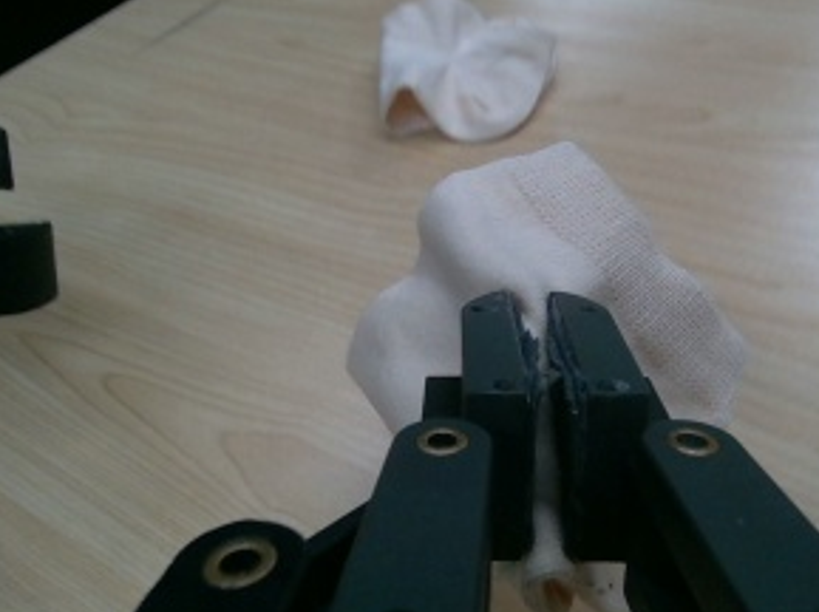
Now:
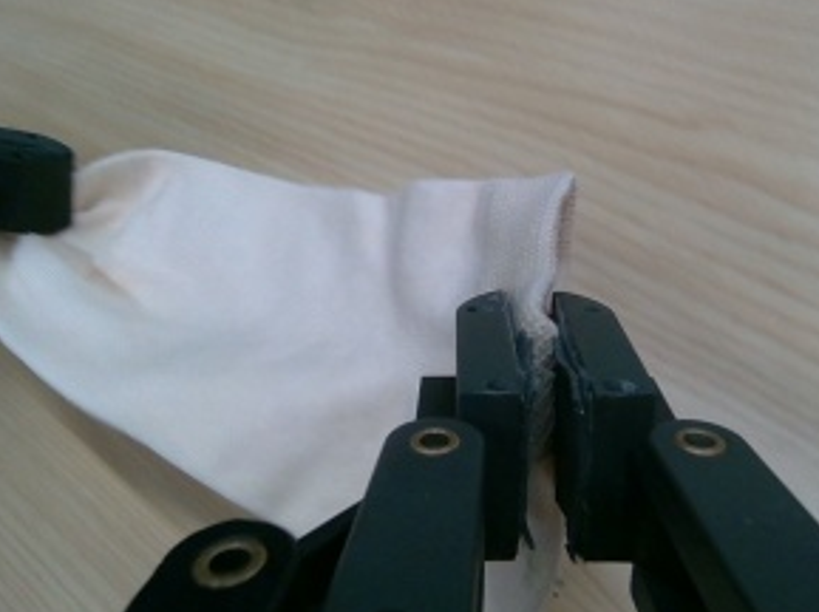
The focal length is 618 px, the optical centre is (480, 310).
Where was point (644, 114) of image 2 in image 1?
[726, 277]
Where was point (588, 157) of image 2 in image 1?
hidden
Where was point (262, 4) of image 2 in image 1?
[318, 175]
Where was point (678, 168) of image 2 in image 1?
[774, 328]
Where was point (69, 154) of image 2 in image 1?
moved
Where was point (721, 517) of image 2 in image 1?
on the gripper
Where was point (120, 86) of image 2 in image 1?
[181, 260]
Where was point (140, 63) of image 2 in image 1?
[199, 236]
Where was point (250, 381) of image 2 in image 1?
hidden
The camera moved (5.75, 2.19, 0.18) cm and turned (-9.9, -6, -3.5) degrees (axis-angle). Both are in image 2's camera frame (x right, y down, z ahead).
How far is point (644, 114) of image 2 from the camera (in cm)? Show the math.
Same point in image 1: (726, 277)
Lens distortion: small
Without the rotation = (726, 277) rotated by (9.9, 6, 3.5) degrees = (817, 182)
Disparity in x = 817 - 644 = 173 px
Pixels from centre = 817 - 480 = 337 px
Depth = (focal length * move right - pixels from centre * move ahead) / disparity = (618 * 5.75 - 337 * 0.18) / 173 = (3553.5 - 60.66) / 173 = 3492.84 / 173 = 20.2 cm
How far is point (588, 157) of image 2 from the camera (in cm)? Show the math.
Same point in image 1: hidden, so can't triangulate
Estimated depth ≈ 19.5 cm
